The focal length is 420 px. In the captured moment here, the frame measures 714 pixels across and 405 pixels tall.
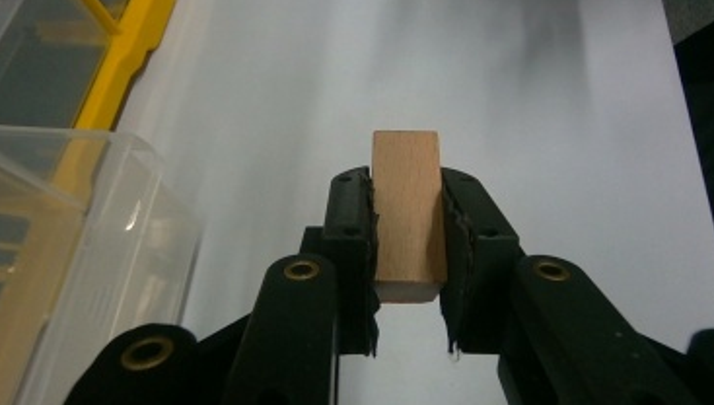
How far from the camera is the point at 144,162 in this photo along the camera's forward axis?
0.505 ft

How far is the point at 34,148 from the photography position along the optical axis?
0.167 meters

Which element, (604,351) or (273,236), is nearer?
(604,351)

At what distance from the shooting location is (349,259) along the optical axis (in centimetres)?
7.5

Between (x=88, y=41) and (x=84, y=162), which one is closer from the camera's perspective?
(x=84, y=162)

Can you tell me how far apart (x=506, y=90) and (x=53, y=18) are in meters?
0.264

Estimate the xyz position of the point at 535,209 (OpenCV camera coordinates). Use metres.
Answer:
(0.100, 0.004, 0.234)

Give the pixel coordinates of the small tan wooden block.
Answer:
(407, 213)

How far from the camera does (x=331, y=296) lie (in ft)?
0.213

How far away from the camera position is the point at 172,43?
30.1 cm

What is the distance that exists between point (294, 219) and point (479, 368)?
124mm

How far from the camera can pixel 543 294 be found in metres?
0.064

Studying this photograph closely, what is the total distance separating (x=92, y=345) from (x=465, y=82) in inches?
9.39

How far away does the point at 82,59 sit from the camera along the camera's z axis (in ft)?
0.823

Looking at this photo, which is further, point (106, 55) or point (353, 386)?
point (106, 55)

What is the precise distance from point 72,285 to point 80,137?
0.178ft

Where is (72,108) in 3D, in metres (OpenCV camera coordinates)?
(-0.167, -0.056, 0.247)

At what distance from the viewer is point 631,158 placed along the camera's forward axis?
0.240 meters

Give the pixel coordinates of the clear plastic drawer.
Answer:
(57,240)
